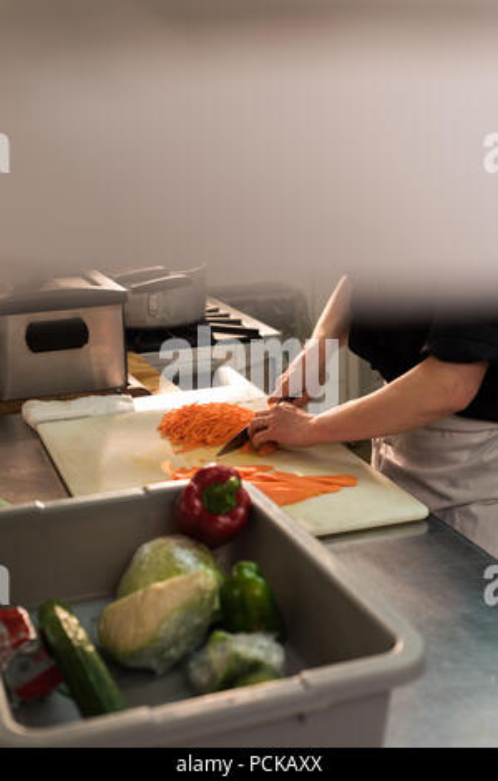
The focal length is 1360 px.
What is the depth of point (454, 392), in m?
2.422
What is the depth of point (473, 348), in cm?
234.2
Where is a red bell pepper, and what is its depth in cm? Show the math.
Location: (213, 505)
Edge pixels: (200, 540), (228, 467)
Size in the image = sqrt((228 - 200)^2 + (540 - 467)^2) = 78 px
Actual size: about 10.5 cm
Distance from the camera = focal length * actual size / size in the image = 1360 * 10.5 / 78 = 183.1 cm
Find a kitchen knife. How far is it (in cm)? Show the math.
Location: (244, 432)
Edge pixels: (216, 456), (297, 396)
Size in the image = sqrt((297 - 216)^2 + (456 - 396)^2) = 101 px
Actual size: about 18.9 cm
Distance from the camera = focal length * actual size / size in the image = 1360 * 18.9 / 101 = 254.5 cm
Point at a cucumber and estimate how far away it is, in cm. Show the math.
Location: (78, 660)
Edge pixels: (45, 602), (108, 712)
Size in the image = sqrt((108 - 45)^2 + (712 - 602)^2) = 127 px
Actual size: about 14.5 cm
Distance from the camera = focal length * actual size / size in the image = 1360 * 14.5 / 127 = 155.3 cm
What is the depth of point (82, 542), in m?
1.831
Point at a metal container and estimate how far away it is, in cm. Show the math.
Location: (163, 296)
Edge pixels: (128, 298), (205, 296)
Size in the image = sqrt((205 - 128)^2 + (298 - 296)^2) = 77 px
Actual size: about 19.9 cm
Distance from the camera = focal length * actual size / size in the image = 1360 * 19.9 / 77 = 351.5 cm
